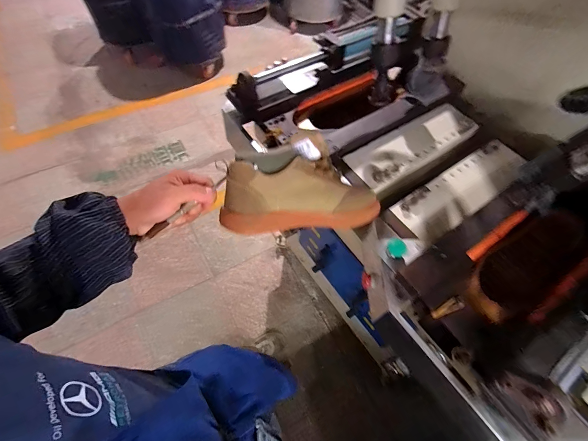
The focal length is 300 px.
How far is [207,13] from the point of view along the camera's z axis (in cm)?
212.8

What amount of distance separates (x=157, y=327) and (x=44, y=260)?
1189 mm

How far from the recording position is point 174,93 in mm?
2248

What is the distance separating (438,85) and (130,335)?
5.048ft

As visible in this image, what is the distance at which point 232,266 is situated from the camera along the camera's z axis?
1.574m

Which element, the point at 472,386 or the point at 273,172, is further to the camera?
the point at 472,386

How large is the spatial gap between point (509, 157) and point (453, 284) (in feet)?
1.337

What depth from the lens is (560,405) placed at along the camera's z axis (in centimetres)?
41.3

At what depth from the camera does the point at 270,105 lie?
31.10 inches

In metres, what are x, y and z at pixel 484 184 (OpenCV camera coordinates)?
(0.460, -0.088, 0.729)

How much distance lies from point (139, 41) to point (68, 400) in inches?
108.91

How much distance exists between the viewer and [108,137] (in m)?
1.959

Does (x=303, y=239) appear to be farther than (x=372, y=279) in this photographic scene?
Yes

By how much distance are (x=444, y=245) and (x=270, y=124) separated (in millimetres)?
510

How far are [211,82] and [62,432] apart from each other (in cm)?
250.6

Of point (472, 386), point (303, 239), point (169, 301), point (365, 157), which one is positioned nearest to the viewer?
point (472, 386)

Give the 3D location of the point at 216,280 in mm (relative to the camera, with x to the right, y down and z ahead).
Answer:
(-397, 306, 1537)

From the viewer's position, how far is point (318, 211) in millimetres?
474

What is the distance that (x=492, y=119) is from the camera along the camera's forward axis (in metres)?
0.891

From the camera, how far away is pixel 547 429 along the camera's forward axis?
0.427 metres

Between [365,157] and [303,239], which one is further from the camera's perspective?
[303,239]

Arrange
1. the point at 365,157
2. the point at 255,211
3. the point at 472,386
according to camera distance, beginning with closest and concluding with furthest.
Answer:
the point at 255,211 < the point at 472,386 < the point at 365,157

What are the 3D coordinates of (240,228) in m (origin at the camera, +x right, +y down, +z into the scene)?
(-0.078, 0.011, 0.442)
